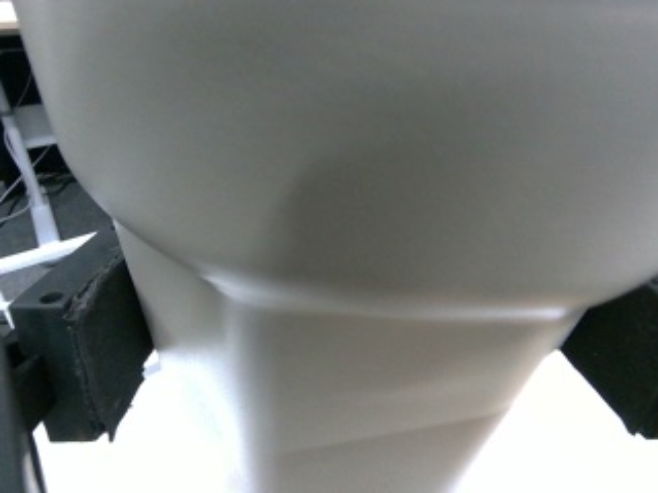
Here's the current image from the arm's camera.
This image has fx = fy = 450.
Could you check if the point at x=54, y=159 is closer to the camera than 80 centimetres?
No.
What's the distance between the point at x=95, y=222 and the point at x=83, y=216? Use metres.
About 0.052 metres.
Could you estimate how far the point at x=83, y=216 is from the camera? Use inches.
Somewhere near 64.9 inches.
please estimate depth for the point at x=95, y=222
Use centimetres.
Approximately 164.8 centimetres.
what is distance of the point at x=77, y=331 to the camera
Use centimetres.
6.9 centimetres from the camera.
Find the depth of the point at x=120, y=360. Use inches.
Looks like 3.2 inches.
